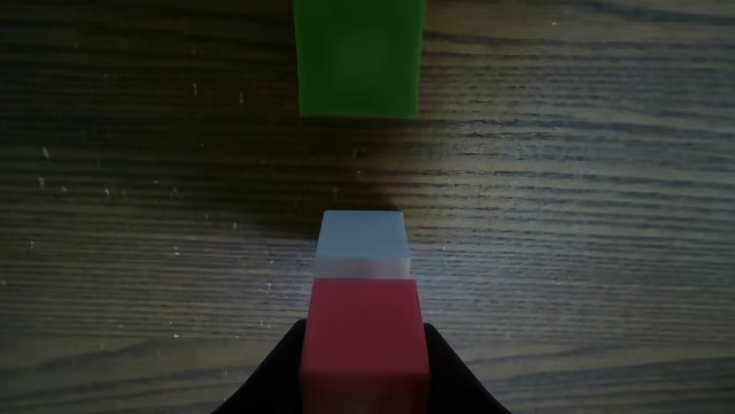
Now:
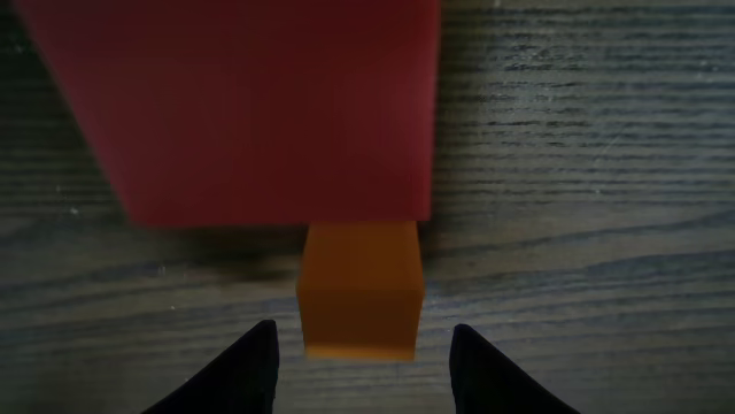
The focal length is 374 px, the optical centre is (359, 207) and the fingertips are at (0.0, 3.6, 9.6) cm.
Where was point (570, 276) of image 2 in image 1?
[498, 383]
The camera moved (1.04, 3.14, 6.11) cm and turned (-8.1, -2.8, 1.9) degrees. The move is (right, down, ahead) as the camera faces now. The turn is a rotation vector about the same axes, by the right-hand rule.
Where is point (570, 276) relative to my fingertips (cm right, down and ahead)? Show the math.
Same point in image 1: (498, 383)
Lens distortion: small
With the camera's turn undone = (498, 383) rotated by (8.1, 2.8, -1.9) degrees = (516, 320)
Disparity in x = 516 - 570 = -54 px
Pixels from centre = 516 - 359 = 157 px
Depth = (focal length * move right - pixels from centre * move ahead) / disparity = (374 * 1.04 - 157 * 6.11) / (-54) = (388.96 - 959.27) / (-54) = -570.31 / (-54) = 10.6 cm
Right of the camera = (x - centre x) * depth / focal length = (570 - 359) * 10.6 / 374 = 6.0 cm
Down from the camera = (y - centre y) * depth / focal length = (276 - 207) * 10.6 / 374 = 2.0 cm
From the fingertips = (right, down, depth) - fingertips = (6.0, 2.0, 10.6) - (0.0, 3.6, 9.6) = (6.0, -1.6, 1.0) cm
Between the fingers? no
